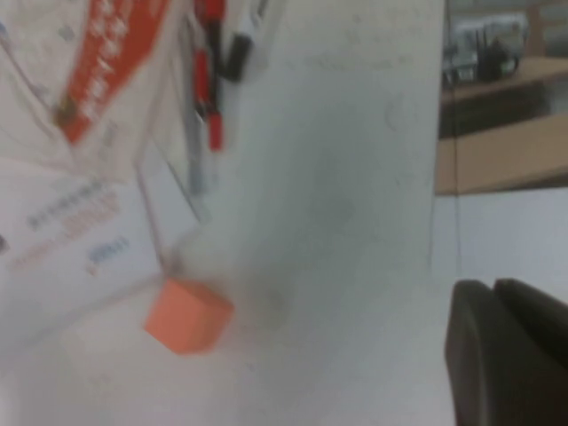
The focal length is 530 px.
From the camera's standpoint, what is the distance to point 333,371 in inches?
12.53

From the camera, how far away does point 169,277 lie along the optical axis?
379 millimetres

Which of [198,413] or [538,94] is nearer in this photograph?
[538,94]

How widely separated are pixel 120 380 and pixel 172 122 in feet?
0.62

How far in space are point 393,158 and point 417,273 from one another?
0.07m

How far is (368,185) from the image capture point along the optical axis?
0.33 m

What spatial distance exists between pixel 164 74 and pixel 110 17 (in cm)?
7.7

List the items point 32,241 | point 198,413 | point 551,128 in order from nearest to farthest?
point 551,128 → point 198,413 → point 32,241

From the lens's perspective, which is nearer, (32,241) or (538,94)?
(538,94)

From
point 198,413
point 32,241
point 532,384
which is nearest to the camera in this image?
point 532,384

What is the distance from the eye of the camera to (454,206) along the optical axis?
302 millimetres

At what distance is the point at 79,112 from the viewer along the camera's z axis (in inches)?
17.22

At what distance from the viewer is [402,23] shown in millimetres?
336

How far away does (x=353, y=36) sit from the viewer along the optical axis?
0.35 metres

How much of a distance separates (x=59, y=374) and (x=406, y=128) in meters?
0.31

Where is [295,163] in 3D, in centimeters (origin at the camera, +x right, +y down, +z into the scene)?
(1.2, -3.6, 35.0)

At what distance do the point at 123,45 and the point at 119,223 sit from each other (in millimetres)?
140

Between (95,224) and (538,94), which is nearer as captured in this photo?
(538,94)

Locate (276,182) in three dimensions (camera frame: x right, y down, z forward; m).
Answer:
(0.000, -0.024, 0.354)

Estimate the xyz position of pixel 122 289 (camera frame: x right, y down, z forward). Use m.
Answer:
(-0.114, 0.052, 0.396)

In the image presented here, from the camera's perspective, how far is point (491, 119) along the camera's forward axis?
30.2 centimetres

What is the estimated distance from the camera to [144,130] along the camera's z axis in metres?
0.41

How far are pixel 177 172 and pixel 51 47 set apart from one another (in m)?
0.18
